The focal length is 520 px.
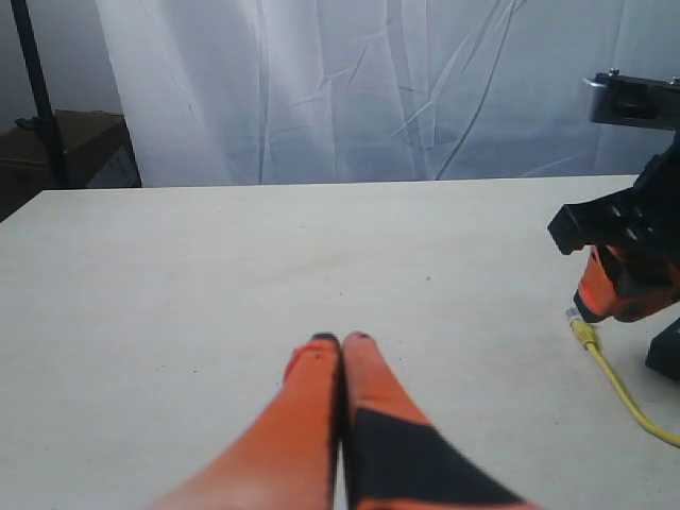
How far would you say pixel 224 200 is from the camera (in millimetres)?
672

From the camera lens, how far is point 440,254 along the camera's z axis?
53.4cm

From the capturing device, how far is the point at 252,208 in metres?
0.647

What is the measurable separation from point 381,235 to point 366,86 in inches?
12.01

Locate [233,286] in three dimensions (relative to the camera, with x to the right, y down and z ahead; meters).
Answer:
(-0.100, 0.052, 0.497)

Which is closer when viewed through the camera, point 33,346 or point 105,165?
point 33,346

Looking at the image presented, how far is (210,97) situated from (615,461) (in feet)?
2.211

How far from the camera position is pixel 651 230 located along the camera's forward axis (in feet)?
0.915

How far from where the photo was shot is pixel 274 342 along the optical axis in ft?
1.387

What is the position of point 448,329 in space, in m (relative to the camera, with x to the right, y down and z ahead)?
(0.091, 0.081, 0.429)

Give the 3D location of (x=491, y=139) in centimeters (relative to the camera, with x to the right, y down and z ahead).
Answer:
(23.8, -14.3, 81.6)

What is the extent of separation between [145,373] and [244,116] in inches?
19.20

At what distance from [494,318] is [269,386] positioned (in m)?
0.195

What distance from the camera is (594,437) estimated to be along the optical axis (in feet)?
1.093

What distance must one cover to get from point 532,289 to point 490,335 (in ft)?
0.269

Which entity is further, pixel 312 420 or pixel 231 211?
pixel 231 211

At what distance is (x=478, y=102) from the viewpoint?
2.589 ft

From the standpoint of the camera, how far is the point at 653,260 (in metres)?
0.291

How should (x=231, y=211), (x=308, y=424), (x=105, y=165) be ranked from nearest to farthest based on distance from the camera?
(x=308, y=424)
(x=231, y=211)
(x=105, y=165)

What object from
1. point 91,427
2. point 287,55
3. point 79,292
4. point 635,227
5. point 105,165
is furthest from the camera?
point 105,165

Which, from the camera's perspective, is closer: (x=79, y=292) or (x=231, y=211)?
(x=79, y=292)

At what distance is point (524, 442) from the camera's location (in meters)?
0.331
